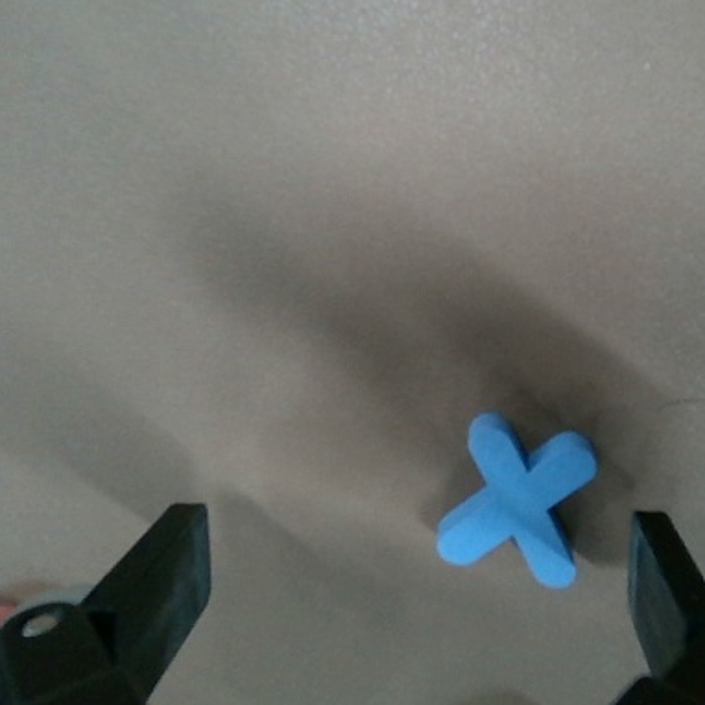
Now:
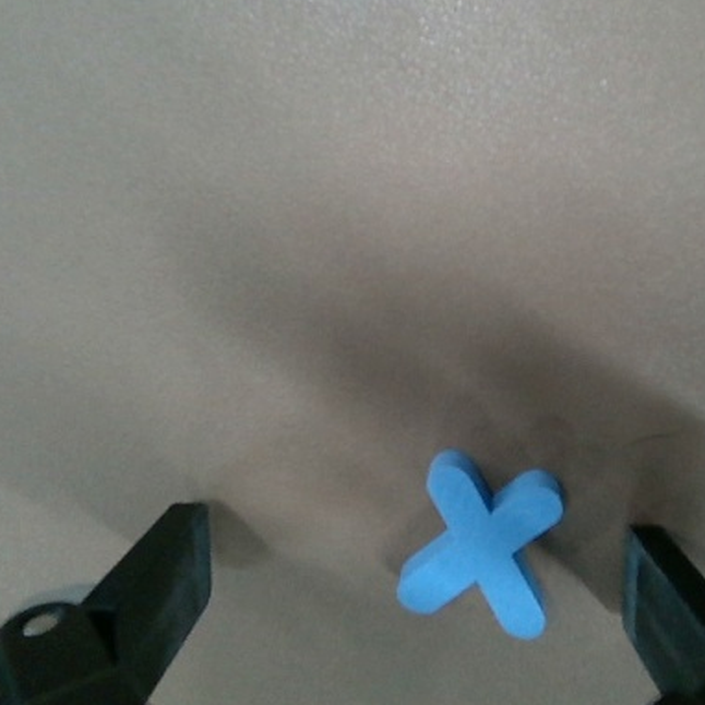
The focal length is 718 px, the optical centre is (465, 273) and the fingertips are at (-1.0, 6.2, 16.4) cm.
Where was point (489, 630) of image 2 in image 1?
[523, 580]
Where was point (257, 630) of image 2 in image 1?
[297, 582]
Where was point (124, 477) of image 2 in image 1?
[134, 451]
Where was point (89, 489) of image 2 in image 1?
[96, 463]
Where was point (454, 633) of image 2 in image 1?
[490, 584]
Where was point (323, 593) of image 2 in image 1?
[363, 547]
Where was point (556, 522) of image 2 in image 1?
[589, 479]
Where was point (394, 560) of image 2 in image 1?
[432, 515]
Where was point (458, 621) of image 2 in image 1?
[494, 571]
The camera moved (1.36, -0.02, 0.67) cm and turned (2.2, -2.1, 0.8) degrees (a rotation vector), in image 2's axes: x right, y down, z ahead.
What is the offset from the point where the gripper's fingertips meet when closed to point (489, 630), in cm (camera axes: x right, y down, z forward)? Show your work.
Match in image 1: (523, 580)
Lens distortion: small
Corrected for the turn = (523, 580) rotated by (-2.2, 2.1, -0.8) degrees = (555, 613)
Disparity in x = 555 - 489 = 66 px
Pixels from centre = 555 - 465 = 90 px
Depth = (focal length · move right - pixels from centre · move ahead) / disparity = (718 · 1.36 - 90 · 0.67) / 66 = (976.48 - 60.3) / 66 = 916.18 / 66 = 13.9 cm
Right of the camera = (x - centre x) · depth / focal length = (489 - 465) · 13.9 / 718 = 0.5 cm
Down from the camera = (y - centre y) · depth / focal length = (630 - 273) · 13.9 / 718 = 6.9 cm
Offset = (right, down, depth) - fingertips = (0.5, 6.9, 13.9) - (-1.0, 6.2, 16.4) = (1.5, 0.7, -2.5) cm
Would closing now pinch that exact spot? maybe
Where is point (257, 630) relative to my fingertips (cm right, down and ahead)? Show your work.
Match in image 1: (297, 582)
Lens distortion: small
Corrected for the turn = (297, 582) rotated by (-2.2, 2.1, -0.8) degrees = (326, 615)
Disparity in x = 326 - 257 = 69 px
Pixels from centre = 326 - 465 = -139 px
Depth = (focal length · move right - pixels from centre · move ahead) / disparity = (718 · 1.36 - (-139) · 0.67) / 69 = (976.48 - (-93.13)) / 69 = 1069.61 / 69 = 15.5 cm
Right of the camera = (x - centre x) · depth / focal length = (257 - 465) · 15.5 / 718 = -4.5 cm
Down from the camera = (y - centre y) · depth / focal length = (630 - 273) · 15.5 / 718 = 7.7 cm
Offset = (right, down, depth) - fingertips = (-4.5, 7.7, 15.5) - (-1.0, 6.2, 16.4) = (-3.5, 1.5, -0.9) cm
Would closing now pinch that exact spot? maybe
